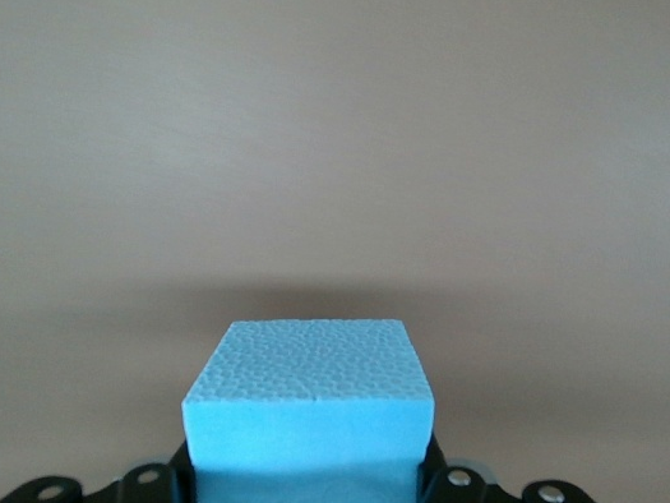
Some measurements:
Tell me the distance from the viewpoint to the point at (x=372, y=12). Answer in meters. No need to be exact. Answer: 0.29 meters
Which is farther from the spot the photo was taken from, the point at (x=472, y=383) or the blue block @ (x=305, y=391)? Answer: The point at (x=472, y=383)
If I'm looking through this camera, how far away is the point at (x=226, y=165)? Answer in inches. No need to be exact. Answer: 11 inches
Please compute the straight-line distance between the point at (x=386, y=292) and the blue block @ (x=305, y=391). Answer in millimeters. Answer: 188 millimeters
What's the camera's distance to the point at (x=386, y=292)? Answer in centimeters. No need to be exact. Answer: 31 centimeters
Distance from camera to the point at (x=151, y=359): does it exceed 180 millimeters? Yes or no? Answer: Yes
